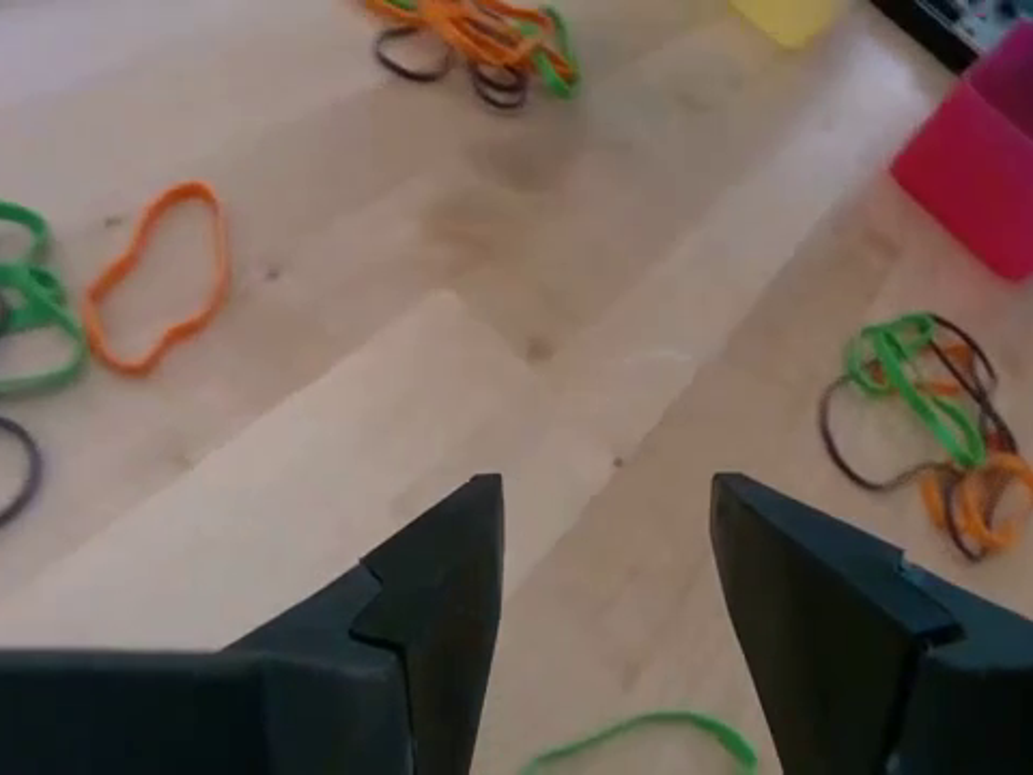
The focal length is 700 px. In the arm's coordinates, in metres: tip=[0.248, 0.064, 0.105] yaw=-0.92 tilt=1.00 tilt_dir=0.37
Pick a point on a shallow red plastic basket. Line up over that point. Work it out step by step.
Shallow red plastic basket: at (1023, 164)
Going straight down, the gripper lands at: (423, 669)
Error right in the picture: about 0.301 m
Error up in the picture: about 0.282 m
Picture right, in the arm's axes = (cos(yaw), sin(yaw)) = (cos(-0.92), sin(-0.92)) = (0.606, -0.796)
Picture up, in the arm's axes = (-sin(yaw), cos(yaw)) = (0.796, 0.606)
Move = error right * picture right + error up * picture up = 0.301 * (0.606, -0.796) + 0.282 * (0.796, 0.606) = (0.407, -0.069) m
New position = tip + move = (0.248, 0.064) + (0.407, -0.069) = (0.655, -0.005) m
Length of the move = sqrt(0.407^2 + (-0.069)^2) = 0.413 m
Already lined up (within 0.02 m)? 0.413 >= 0.02, so no
